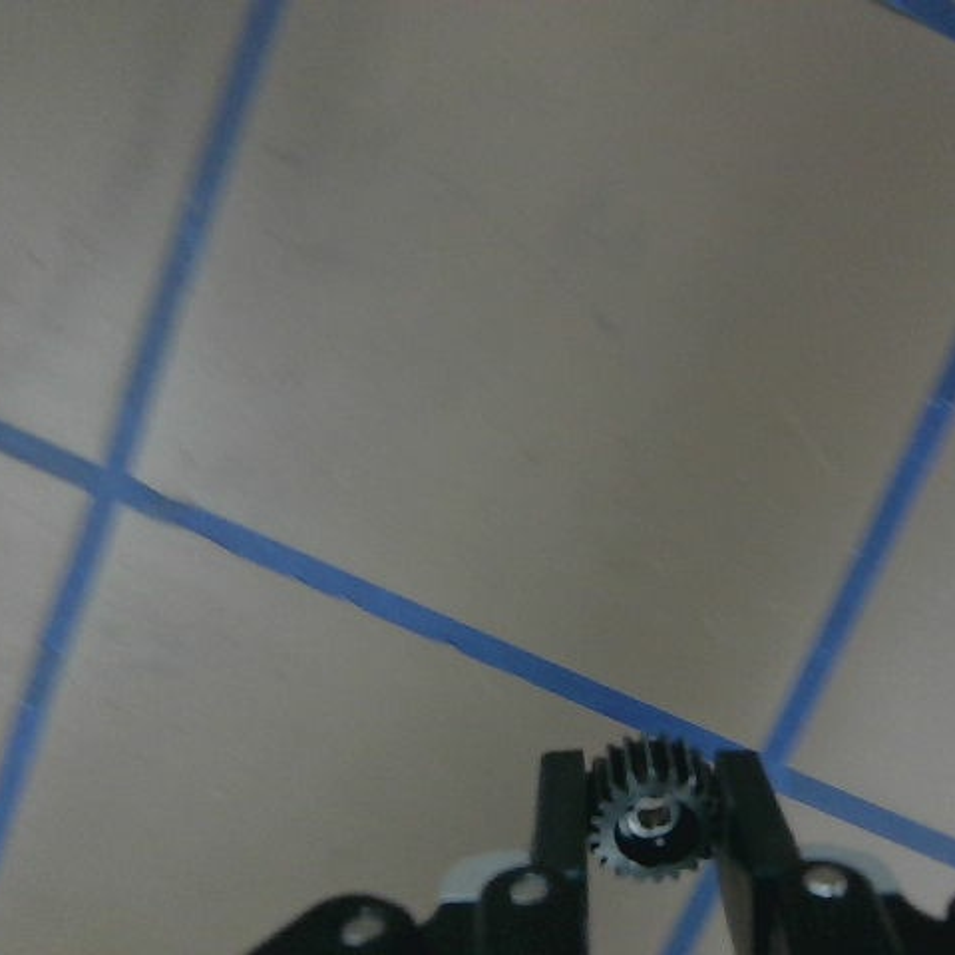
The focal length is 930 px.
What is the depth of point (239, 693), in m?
0.319
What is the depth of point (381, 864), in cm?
32.8
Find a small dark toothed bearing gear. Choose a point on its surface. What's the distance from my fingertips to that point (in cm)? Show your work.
Where the fingertips would meet: at (649, 810), depth ≈ 16.0 cm
Small dark toothed bearing gear: at (653, 806), depth ≈ 14.2 cm
Forward = object depth − fingertip depth = 14.2 − 16.0 = -1.8 cm
Right of the fingertips ≈ -0.1 cm
Down from the fingertips ≈ -0.7 cm
Straight-line distance = √(forward² + right² + down²) = √((-1.8)² + (-0.1)² + (-0.7)²) = 1.9 cm
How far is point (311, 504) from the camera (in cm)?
30.7
